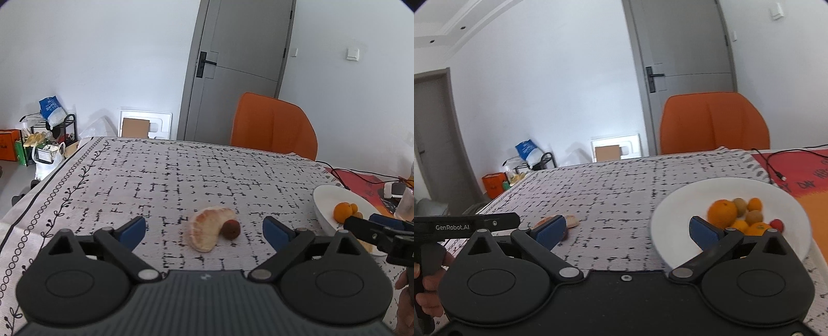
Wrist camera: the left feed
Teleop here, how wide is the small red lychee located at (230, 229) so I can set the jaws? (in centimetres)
2.5 centimetres.
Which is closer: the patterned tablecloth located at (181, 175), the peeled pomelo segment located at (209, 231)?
The peeled pomelo segment.
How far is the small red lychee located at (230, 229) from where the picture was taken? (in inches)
9.2 inches.
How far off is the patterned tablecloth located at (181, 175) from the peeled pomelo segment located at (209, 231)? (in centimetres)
15.0 centimetres.
